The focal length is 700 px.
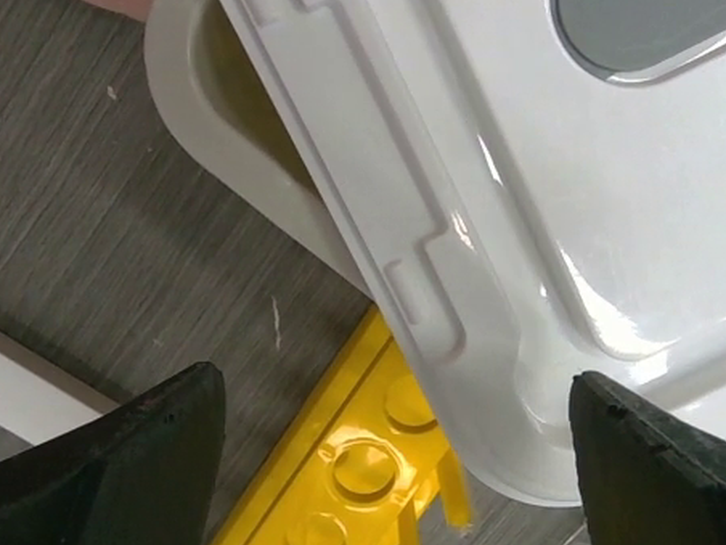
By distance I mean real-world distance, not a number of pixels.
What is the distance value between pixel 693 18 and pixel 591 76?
0.025m

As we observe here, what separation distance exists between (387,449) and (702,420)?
111 millimetres

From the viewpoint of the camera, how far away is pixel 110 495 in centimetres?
9.3

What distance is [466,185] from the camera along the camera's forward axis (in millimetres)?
153

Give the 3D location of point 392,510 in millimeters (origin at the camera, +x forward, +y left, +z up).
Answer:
(242, -11, -84)

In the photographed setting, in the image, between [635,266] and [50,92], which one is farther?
[50,92]

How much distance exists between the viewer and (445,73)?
15.0 centimetres

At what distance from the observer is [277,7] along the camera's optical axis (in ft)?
0.484

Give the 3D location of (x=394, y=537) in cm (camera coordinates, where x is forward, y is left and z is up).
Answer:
(29.2, -1.4, -11.3)

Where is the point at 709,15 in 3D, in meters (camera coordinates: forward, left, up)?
(0.145, -0.074, 0.055)

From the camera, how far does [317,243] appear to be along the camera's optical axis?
0.564 ft

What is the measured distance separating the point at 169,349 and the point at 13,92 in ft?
0.424

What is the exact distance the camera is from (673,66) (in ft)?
0.483

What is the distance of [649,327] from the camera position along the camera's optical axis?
0.157 m

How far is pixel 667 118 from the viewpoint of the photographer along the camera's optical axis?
148 millimetres

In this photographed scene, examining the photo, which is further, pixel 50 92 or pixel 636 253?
pixel 50 92

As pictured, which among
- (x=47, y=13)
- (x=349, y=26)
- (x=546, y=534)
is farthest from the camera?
(x=546, y=534)

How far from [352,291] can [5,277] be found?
157 millimetres

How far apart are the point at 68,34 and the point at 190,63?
0.172m

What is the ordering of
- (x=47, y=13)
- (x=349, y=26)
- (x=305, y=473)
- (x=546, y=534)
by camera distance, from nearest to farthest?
(x=349, y=26) → (x=305, y=473) → (x=47, y=13) → (x=546, y=534)

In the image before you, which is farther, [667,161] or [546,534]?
[546,534]

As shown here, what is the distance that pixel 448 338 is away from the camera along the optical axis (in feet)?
0.518

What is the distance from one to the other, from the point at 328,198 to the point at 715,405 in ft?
0.335
